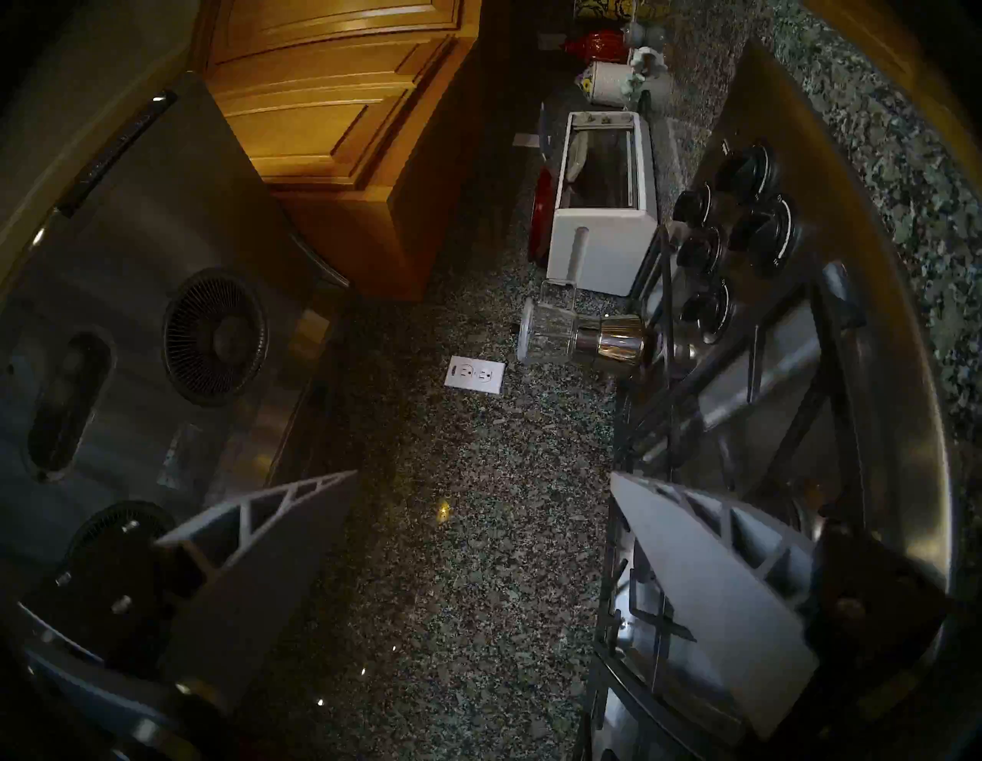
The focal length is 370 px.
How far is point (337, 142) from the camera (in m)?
0.65
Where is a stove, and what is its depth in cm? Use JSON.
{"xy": [785, 392], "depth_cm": 21.0}
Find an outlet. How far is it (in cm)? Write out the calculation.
Pixel: (465, 373)
Opposite edges: (447, 370), (502, 378)
Span in pixels = √((502 − 447)² + (378 − 370)²) = 56 px
Real span ≈ 11.2 cm
Distance = focal length × real span / span in pixels = 370 × 11.2 / 56 = 74.0 cm
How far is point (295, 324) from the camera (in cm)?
73.3
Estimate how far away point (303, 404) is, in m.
0.70
